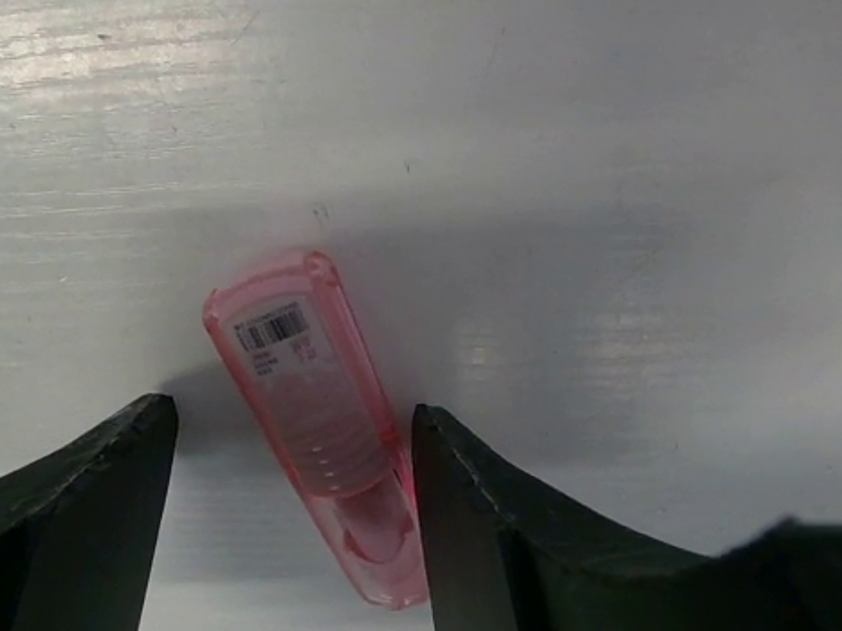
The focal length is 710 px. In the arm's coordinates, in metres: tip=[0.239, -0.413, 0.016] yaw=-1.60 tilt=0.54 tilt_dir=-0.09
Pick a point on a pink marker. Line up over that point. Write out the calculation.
Pink marker: pixel (314, 422)
Going straight down, the gripper lands at: (288, 417)
Gap right in the image ≈ 0.006 m
Gap up in the image ≈ 0.003 m
Image right, in the arm's axes = (cos(yaw), sin(yaw)) = (cos(-1.60), sin(-1.60)) = (-0.029, -1.000)
Image up, in the arm's axes = (-sin(yaw), cos(yaw)) = (1.000, -0.029)
Move = gap right × image right + gap up × image up = 0.006 × (-0.029, -1.000) + 0.003 × (1.000, -0.029) = (0.003, -0.006) m
New position = tip + move = (0.239, -0.413) + (0.003, -0.006) = (0.242, -0.419) m
Length of the move = √(0.003² + (-0.006)²) = 0.007 m
Already lined up (within 0.02 m)? 0.007 < 0.02, so yes
